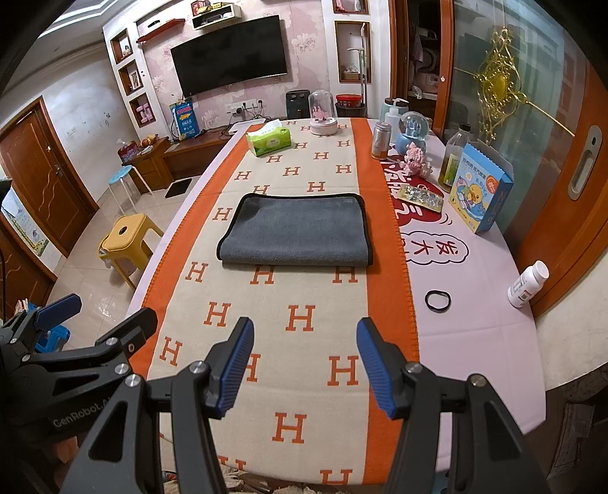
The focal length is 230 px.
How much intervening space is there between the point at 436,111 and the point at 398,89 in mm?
714

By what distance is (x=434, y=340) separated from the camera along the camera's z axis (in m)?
0.318

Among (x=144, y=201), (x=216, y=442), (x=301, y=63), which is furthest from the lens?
(x=144, y=201)

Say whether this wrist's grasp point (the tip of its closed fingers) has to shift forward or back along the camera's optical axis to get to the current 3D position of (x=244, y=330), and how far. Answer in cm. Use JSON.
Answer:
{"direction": "back", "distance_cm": 2.0}

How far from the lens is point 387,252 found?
431 mm

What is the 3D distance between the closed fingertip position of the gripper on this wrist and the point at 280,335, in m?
0.244

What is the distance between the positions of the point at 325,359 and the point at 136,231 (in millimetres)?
1292

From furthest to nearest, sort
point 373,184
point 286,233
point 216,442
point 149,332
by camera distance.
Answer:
point 373,184, point 286,233, point 216,442, point 149,332

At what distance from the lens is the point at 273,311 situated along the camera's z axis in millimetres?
381

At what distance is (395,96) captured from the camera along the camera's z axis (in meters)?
1.251

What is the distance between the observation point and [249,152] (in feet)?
2.469

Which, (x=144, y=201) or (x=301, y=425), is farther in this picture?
(x=144, y=201)

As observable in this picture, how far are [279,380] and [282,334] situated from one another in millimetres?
76

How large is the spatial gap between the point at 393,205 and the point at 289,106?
5.737 ft

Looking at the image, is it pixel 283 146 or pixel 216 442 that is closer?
pixel 216 442

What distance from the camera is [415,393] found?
0.224 feet

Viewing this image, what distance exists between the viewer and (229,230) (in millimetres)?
488

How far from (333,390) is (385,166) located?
0.601 meters

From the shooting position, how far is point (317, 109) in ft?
2.384

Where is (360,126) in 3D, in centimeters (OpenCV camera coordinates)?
(22.8, -55.3, 82.0)

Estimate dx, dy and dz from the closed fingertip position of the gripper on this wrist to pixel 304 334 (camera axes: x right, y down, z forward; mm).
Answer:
(-1, 79, 224)

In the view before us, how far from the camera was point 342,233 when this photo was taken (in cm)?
44.9

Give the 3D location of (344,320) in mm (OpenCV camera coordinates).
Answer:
(64, 95, 360)

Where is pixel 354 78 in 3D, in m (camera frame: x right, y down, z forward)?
(0.438, -1.626, 1.563)

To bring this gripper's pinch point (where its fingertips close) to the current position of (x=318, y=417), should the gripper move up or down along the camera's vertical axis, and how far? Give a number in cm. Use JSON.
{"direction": "down", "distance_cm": 18.3}

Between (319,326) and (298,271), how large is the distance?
11.4 centimetres

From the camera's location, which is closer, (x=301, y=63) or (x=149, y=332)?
(x=149, y=332)
